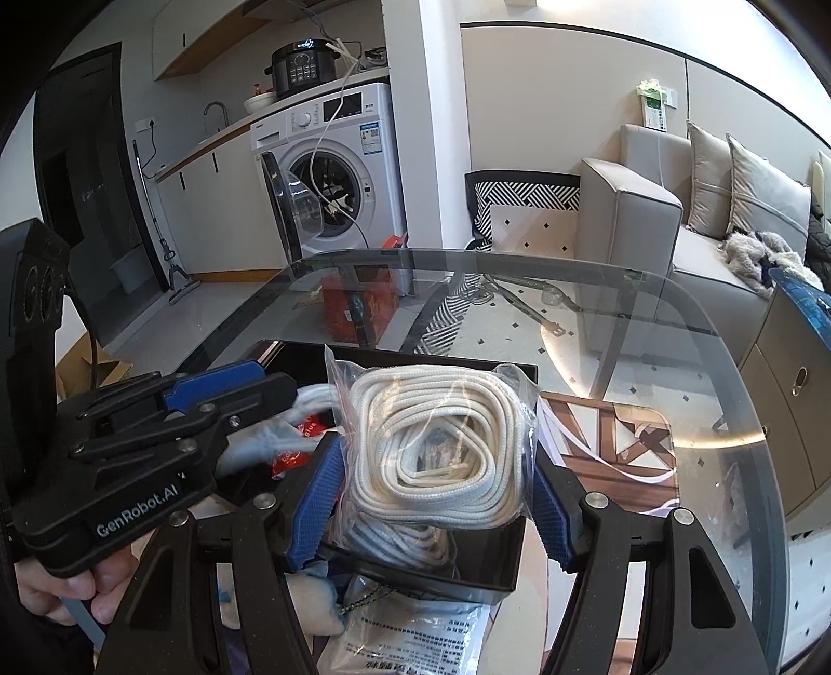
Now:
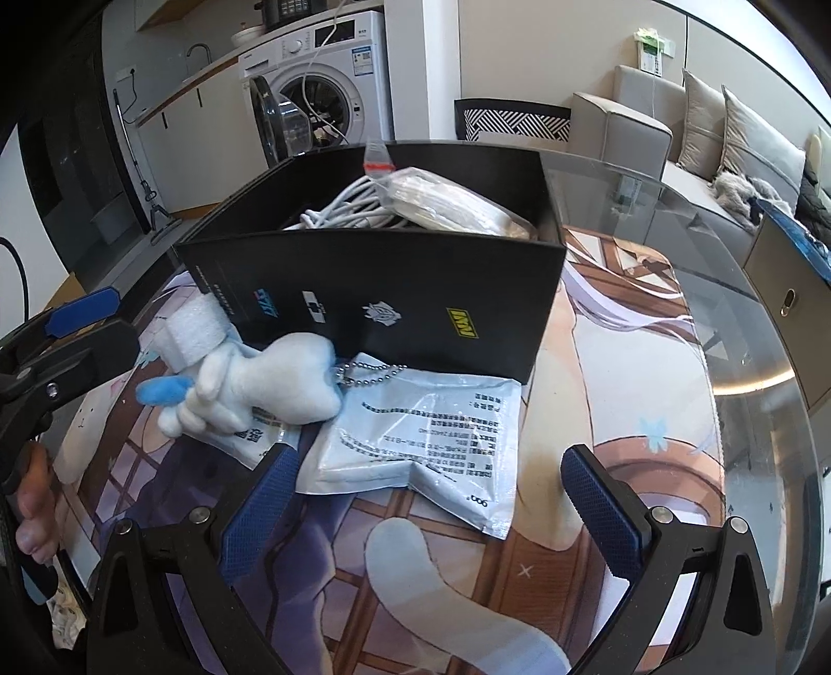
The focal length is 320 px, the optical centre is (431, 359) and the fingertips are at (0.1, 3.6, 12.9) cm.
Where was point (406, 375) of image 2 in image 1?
[395, 598]
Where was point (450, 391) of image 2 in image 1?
[429, 613]
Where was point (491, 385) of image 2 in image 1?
[463, 610]
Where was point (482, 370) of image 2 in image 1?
[457, 597]
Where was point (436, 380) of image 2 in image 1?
[419, 604]
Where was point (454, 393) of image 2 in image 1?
[433, 615]
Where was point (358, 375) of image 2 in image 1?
[356, 598]
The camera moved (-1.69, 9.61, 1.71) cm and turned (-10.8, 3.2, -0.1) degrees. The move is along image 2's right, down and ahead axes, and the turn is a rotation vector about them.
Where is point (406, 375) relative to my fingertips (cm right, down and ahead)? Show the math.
Same point in image 1: (395, 598)
Lens distortion: too large to triangulate
Estimated depth: about 14.3 cm
Right of the camera = (x - centre x) * depth / focal length = (406 - 431) * 14.3 / 320 = -1.1 cm
Down from the camera = (y - centre y) * depth / focal length = (375 - 359) * 14.3 / 320 = 0.7 cm
From the fingertips = (right, down, depth) - fingertips = (-1.1, 0.7, 14.3) - (0.1, 3.6, 12.9) = (-1.2, -2.9, 1.4) cm
Would closing now pinch that exact spot? no
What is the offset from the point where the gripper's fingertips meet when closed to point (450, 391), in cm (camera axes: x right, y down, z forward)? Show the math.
Same point in image 1: (429, 613)
Lens distortion: too large to triangulate
Estimated depth: about 13.6 cm
Right of the camera = (x - centre x) * depth / focal length = (450 - 431) * 13.6 / 320 = 0.8 cm
Down from the camera = (y - centre y) * depth / focal length = (391 - 359) * 13.6 / 320 = 1.4 cm
From the fingertips = (right, down, depth) - fingertips = (0.8, 1.4, 13.6) - (0.1, 3.6, 12.9) = (0.7, -2.2, 0.7) cm
Would closing now pinch that exact spot? no
